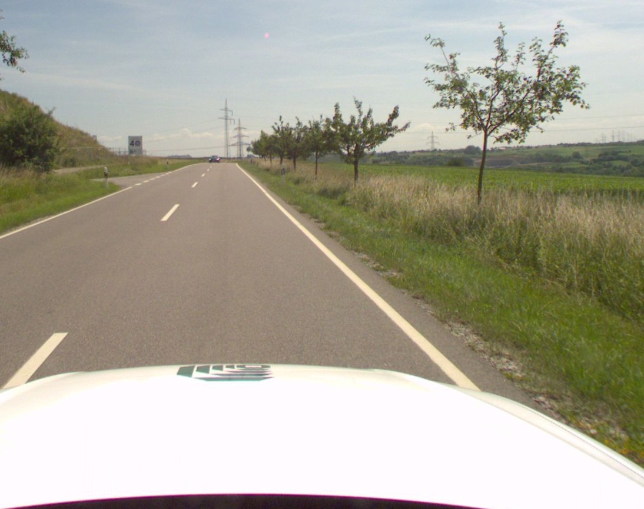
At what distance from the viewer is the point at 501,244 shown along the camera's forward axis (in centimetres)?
1024

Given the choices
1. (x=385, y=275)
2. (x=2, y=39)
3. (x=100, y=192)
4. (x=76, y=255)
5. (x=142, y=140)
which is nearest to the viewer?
(x=385, y=275)

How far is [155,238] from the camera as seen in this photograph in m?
10.0

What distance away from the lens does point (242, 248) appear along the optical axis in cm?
909

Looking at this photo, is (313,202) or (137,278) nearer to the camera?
(137,278)

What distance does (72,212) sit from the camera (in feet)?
48.7

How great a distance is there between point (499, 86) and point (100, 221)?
30.2 feet

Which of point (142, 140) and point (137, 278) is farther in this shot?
point (142, 140)

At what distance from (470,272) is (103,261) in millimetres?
4836

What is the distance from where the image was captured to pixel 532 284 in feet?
24.7

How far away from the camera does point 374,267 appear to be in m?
8.08

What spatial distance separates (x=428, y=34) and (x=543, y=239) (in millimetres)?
5517

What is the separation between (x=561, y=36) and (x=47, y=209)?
526 inches

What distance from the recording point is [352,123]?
74.1ft

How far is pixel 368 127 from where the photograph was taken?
25200 mm

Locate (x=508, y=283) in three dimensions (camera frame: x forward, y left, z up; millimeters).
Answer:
(7366, -2094, -277)

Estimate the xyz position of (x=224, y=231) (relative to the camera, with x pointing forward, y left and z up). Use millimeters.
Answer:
(10988, 1917, 423)

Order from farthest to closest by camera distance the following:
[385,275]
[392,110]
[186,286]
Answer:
1. [392,110]
2. [385,275]
3. [186,286]

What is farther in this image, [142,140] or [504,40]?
[142,140]

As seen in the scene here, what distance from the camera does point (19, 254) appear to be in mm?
8446

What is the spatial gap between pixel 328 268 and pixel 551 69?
698 cm

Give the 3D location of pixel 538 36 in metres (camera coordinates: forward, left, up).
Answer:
(11.76, -4.24, 4.31)

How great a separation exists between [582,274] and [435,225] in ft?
15.1
